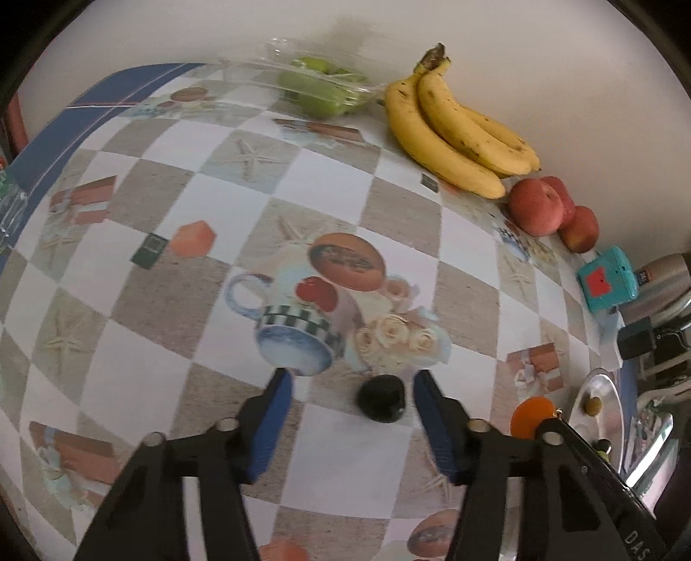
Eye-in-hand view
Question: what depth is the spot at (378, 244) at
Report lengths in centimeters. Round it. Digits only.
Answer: 18

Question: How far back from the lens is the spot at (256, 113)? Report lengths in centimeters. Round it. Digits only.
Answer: 20

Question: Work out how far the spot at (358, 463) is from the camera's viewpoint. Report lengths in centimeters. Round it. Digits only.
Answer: 13

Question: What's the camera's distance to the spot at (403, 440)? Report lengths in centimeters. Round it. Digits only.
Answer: 14

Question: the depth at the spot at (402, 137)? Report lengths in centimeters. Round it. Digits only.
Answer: 22

